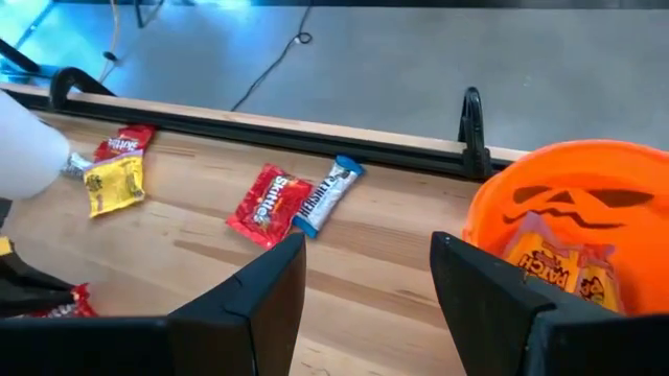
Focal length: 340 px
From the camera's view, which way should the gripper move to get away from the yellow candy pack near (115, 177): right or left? Right.
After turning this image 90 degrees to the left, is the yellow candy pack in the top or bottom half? Bottom.
